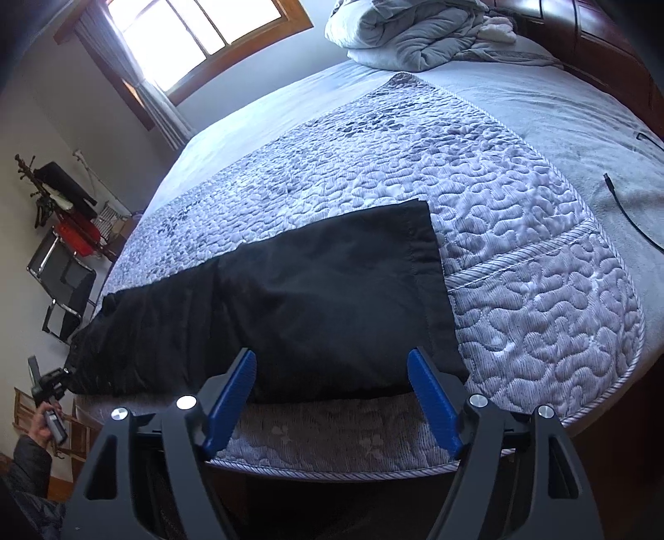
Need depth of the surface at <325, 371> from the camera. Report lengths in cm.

19.2cm.

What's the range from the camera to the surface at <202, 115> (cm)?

164.2cm.

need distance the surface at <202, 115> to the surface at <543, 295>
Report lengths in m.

2.445m.

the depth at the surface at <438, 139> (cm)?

32.8cm.

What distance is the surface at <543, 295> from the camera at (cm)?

16.7cm.

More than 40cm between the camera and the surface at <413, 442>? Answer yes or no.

No.

